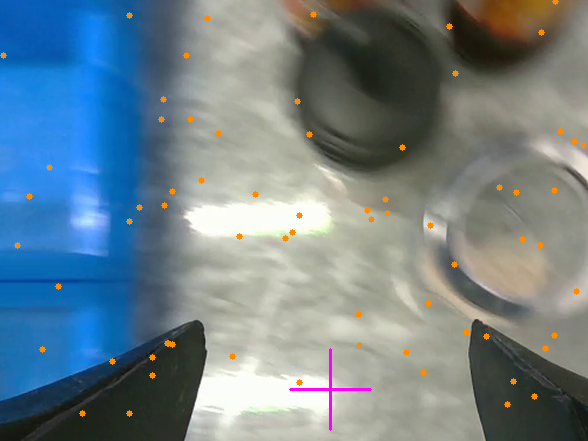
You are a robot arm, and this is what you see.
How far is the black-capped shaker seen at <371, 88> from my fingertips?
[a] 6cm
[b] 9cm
[b]
